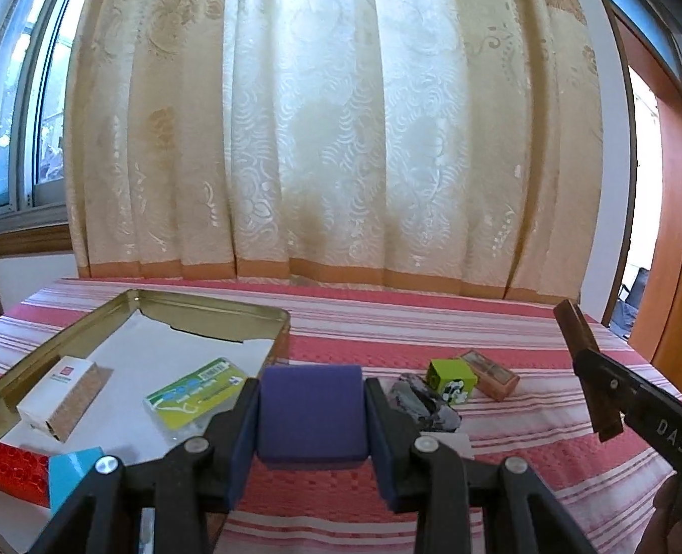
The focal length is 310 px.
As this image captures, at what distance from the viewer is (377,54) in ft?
1.241

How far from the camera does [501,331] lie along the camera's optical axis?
1.371 ft

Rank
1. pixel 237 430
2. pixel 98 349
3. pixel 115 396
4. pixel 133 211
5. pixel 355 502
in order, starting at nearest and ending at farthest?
pixel 237 430, pixel 355 502, pixel 115 396, pixel 98 349, pixel 133 211

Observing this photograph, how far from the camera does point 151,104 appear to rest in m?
0.360

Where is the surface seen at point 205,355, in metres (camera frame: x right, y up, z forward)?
(-0.132, -0.075, 0.271)

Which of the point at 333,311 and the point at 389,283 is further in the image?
the point at 389,283

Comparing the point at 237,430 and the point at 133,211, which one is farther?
the point at 133,211

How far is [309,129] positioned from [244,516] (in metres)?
0.479

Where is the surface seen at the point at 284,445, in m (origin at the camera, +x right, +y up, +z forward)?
(-0.018, -0.056, 0.089)

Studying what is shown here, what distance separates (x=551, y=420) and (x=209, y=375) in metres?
0.320

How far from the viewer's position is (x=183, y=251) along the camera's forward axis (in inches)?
18.06

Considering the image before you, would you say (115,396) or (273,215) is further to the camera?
(273,215)

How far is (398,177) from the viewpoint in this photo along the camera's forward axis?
0.473 metres

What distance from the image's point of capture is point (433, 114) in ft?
1.386

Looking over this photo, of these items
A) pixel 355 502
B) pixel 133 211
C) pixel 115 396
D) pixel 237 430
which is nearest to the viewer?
pixel 237 430

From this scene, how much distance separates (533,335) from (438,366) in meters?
0.273

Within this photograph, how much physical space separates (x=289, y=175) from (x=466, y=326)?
35.5cm

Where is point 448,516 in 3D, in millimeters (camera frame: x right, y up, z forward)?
(25, -50, 48)

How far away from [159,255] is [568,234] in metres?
0.791

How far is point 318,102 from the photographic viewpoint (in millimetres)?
419

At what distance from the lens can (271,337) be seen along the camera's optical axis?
11.52 inches

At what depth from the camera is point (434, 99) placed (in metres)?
0.410

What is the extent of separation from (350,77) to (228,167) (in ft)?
0.748
